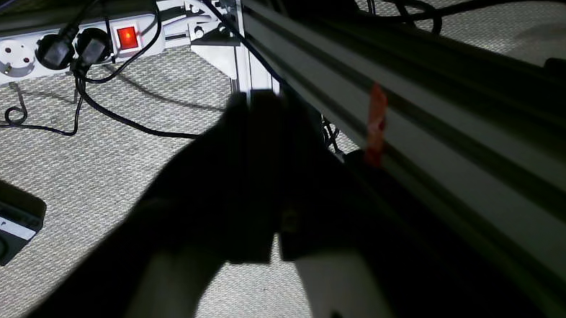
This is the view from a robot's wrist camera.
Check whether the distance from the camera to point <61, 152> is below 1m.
Yep.
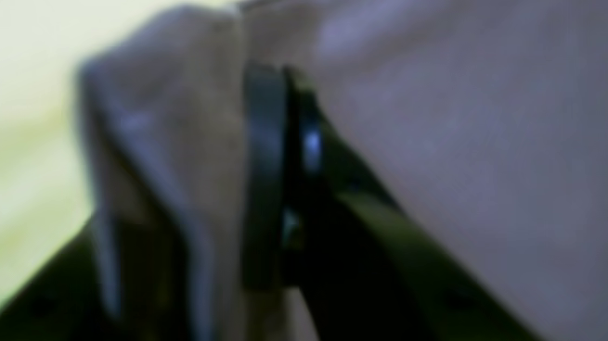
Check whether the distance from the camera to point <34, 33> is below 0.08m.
Nope.
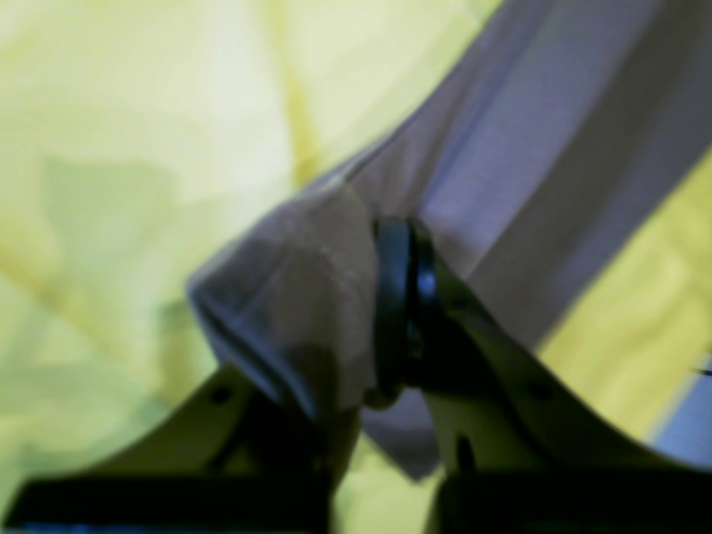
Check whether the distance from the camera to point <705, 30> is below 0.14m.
Nope.
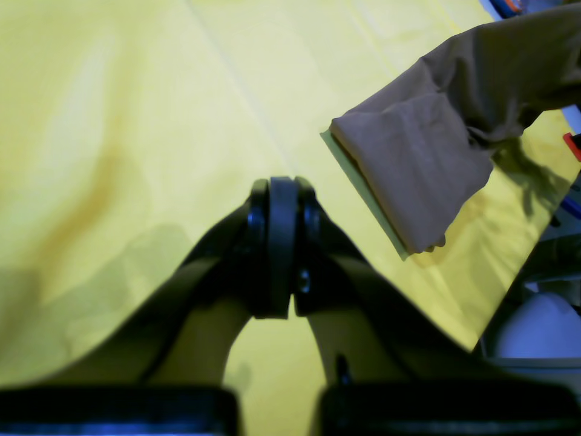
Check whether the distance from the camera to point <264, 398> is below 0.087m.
Nope.
